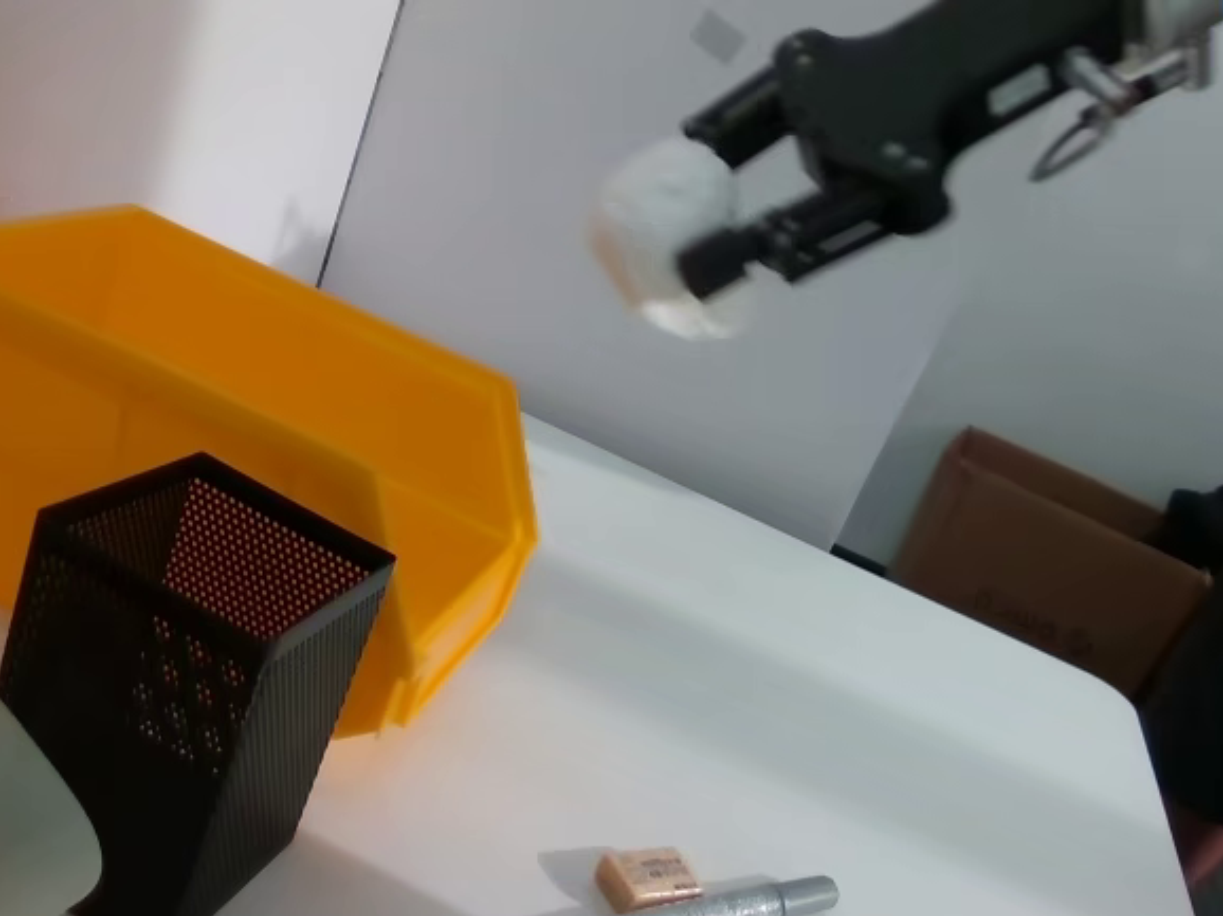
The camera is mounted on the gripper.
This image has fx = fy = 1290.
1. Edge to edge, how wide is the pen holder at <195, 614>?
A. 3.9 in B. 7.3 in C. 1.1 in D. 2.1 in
A
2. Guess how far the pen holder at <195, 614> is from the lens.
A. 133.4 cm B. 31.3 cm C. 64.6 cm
B
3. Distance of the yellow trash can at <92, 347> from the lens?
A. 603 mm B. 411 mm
B
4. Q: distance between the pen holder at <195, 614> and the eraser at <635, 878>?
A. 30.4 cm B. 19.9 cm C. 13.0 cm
B
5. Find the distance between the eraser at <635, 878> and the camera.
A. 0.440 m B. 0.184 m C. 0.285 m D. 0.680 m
A
